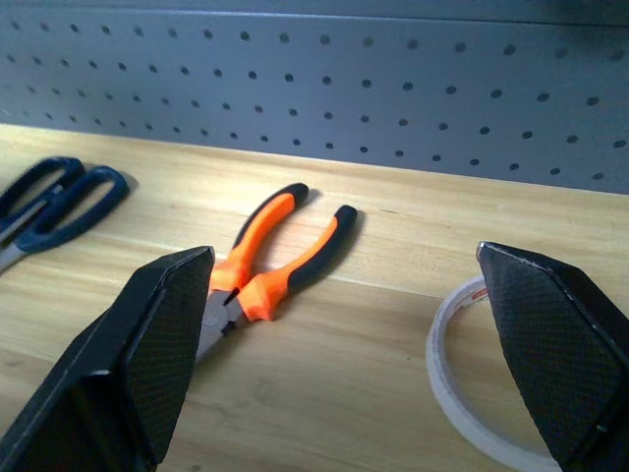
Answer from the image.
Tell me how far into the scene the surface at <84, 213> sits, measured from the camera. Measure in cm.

About 25.9 cm

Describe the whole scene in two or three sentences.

A light wooden surface holds a pair of dark-handled scissors on the left, orange and black pliers near the middle, and a pale ring that looks like a roll of tape on the right. A grey panel with rows of small holes runs along the back. Two dark gripper fingers reach in from the lower left and the right.

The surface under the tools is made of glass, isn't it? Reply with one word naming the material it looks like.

Wood

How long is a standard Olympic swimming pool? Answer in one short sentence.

An Olympic swimming pool is 50 metres long.

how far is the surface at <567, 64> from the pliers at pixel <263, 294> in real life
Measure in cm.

About 20.3 cm

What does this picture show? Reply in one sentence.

It shows pliers, scissors and a pale ring like a roll of tape on a work surface, seen between two dark gripper fingers.

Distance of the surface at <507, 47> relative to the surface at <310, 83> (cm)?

About 11.5 cm

